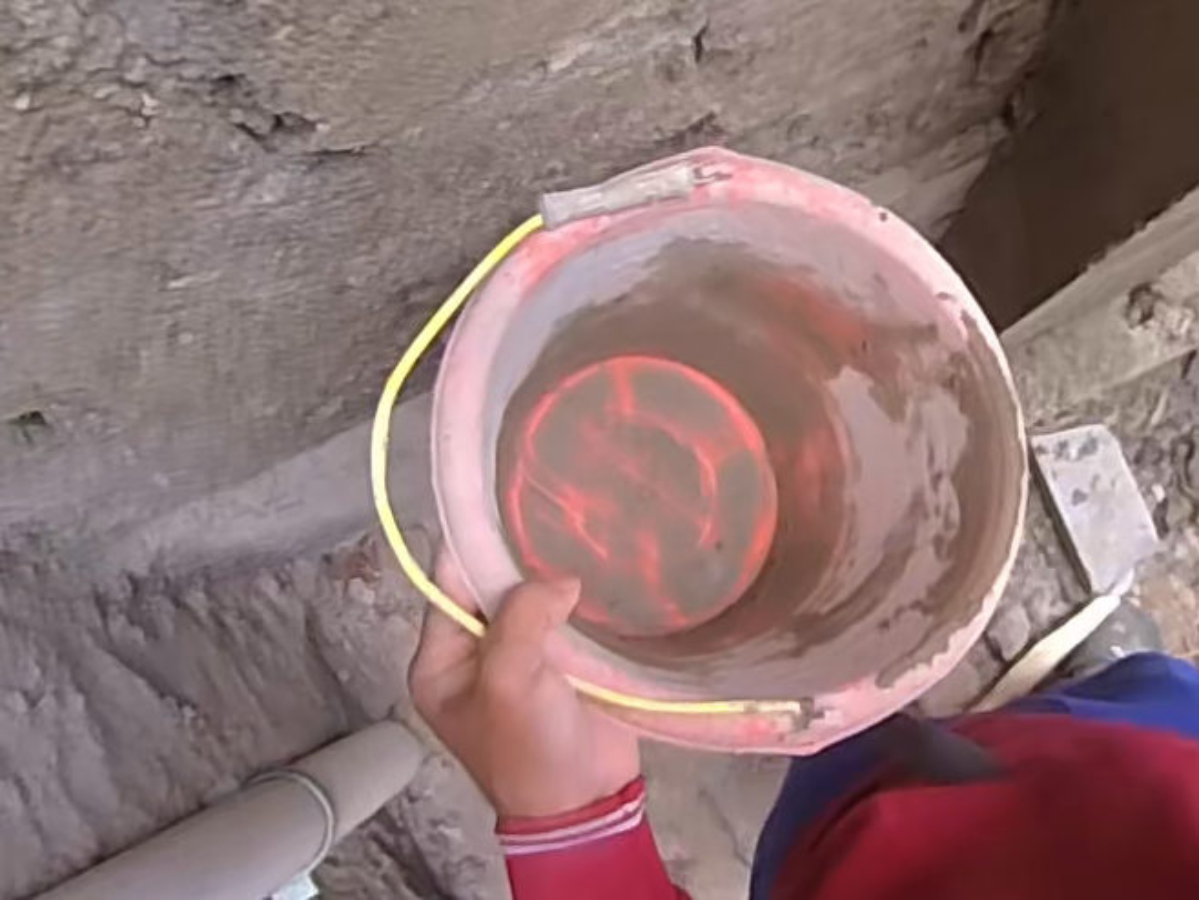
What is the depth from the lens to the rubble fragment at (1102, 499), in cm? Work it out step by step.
Opposite edges: (1056, 431), (1122, 582)
Physical size parallel to the image plane ≈ 21.6 cm
Size in pixels = √((1122 - 1056)² + (582 - 431)²) = 165 px
Focal length ≈ 1050 px
Depth = focal length · physical size / size in pixels = 1050 · 21.6 / 165 = 137.5 cm
